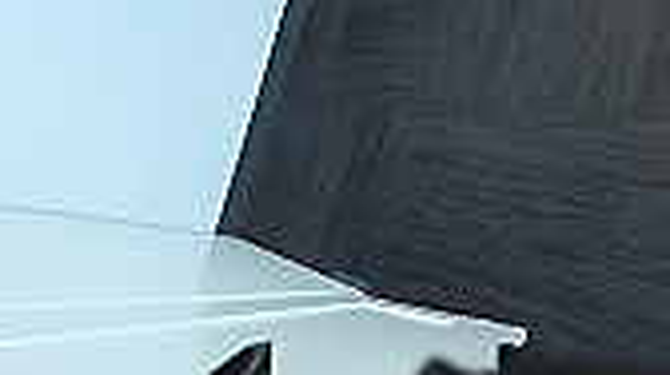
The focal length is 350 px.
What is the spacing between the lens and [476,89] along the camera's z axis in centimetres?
87.4

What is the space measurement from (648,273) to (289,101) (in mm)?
1056

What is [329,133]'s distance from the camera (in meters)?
1.115

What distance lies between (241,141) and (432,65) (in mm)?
668

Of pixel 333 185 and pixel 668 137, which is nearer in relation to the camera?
pixel 668 137

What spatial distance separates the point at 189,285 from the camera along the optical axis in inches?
26.51

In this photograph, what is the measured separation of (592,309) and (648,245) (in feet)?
0.504

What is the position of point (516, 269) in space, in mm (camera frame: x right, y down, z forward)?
(411, 169, 747)

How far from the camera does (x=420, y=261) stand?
86.6cm

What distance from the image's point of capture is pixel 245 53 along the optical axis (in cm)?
117.3

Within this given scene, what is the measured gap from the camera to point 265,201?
121.3 cm

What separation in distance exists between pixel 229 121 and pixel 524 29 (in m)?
0.888

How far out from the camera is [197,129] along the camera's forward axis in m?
1.097

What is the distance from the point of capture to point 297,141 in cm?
118.3

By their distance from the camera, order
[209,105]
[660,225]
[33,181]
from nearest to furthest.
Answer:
[660,225], [33,181], [209,105]

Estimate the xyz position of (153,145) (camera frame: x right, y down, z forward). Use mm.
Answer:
(-498, -131, 1007)

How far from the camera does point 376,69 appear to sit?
105.8 cm

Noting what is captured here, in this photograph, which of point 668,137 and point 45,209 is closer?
point 668,137

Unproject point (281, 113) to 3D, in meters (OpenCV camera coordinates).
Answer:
(-0.159, -0.277, 1.254)

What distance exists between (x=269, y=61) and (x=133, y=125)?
1.684ft

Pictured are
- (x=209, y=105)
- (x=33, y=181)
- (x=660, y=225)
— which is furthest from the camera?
(x=209, y=105)

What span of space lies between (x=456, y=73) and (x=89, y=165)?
99.0 centimetres

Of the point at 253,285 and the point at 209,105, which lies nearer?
the point at 253,285
